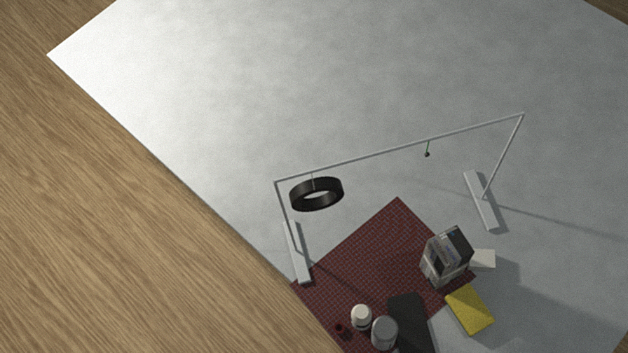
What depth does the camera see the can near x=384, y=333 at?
That's 1.17 m.
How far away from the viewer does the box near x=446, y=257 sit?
Somewhere near 1.17 m.
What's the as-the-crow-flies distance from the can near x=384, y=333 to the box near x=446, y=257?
About 0.20 m, straight-line.
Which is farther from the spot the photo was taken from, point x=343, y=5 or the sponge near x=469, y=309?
Looks like point x=343, y=5.
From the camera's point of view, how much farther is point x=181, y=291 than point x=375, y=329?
by 1.03 m
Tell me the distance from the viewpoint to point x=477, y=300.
Close to 1.29 m.
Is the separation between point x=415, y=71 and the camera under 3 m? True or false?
true
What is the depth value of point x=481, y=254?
About 1.33 m from the camera.
